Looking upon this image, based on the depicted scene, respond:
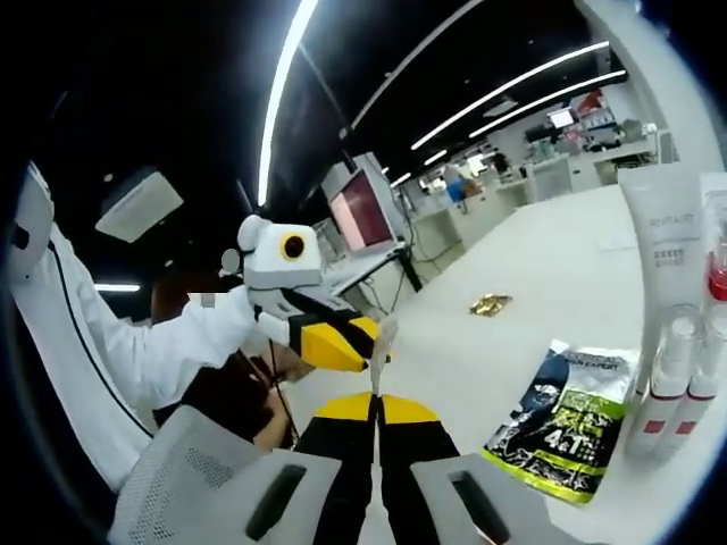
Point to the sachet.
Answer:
(382, 342)

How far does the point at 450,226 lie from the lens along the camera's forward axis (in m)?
3.412

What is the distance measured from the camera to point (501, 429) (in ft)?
0.560

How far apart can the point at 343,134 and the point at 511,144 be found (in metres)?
5.084

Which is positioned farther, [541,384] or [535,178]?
[535,178]

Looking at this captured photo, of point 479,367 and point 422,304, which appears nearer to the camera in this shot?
point 479,367

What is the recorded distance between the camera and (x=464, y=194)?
2693 millimetres

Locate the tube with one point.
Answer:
[659,257]

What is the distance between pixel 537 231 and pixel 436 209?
2729mm

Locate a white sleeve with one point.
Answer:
(159,352)

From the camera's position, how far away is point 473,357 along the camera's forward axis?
29.8cm

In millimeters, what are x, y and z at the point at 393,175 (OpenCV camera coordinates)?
(348, -2456, 5123)

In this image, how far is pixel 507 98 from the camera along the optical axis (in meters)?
3.166

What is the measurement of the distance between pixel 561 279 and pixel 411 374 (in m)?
0.297

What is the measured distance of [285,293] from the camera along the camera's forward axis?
227 mm

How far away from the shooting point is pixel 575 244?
38.4 cm

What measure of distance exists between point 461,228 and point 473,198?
1.566 feet

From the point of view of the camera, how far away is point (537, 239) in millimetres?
530

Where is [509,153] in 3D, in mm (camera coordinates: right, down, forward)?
(2727, -2678, 3932)

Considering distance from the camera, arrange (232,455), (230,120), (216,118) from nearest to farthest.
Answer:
1. (232,455)
2. (216,118)
3. (230,120)
